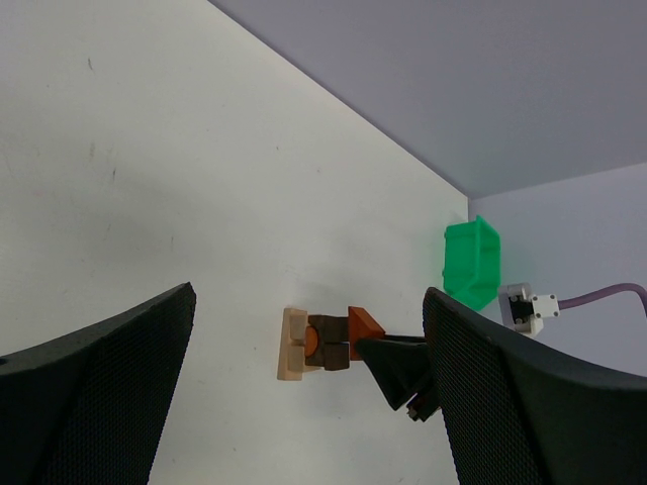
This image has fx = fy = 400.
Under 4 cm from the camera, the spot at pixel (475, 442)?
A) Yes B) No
B) No
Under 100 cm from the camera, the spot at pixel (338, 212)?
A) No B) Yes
B) Yes
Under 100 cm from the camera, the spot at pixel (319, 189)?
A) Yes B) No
A) Yes
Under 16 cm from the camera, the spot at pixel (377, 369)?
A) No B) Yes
A) No
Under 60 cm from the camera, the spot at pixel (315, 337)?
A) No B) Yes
B) Yes
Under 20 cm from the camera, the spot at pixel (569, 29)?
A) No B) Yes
A) No
